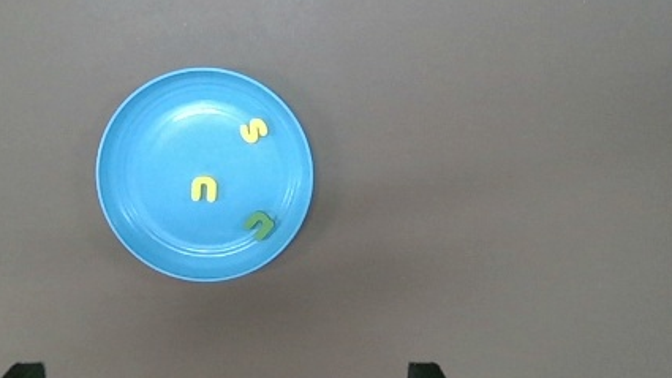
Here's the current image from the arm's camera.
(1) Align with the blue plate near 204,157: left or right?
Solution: Left
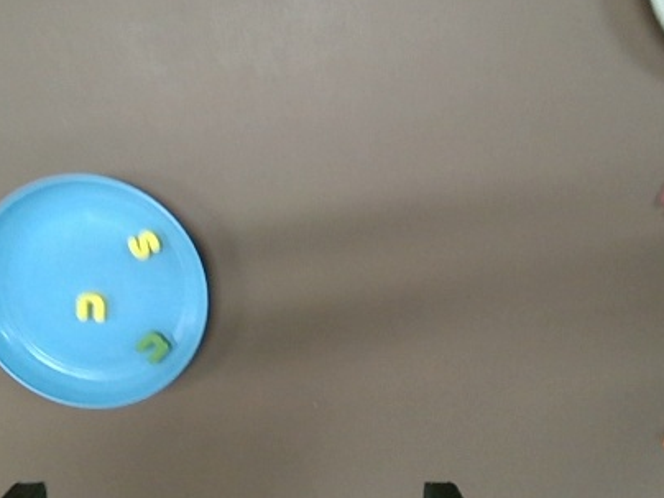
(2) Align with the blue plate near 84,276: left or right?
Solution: Left
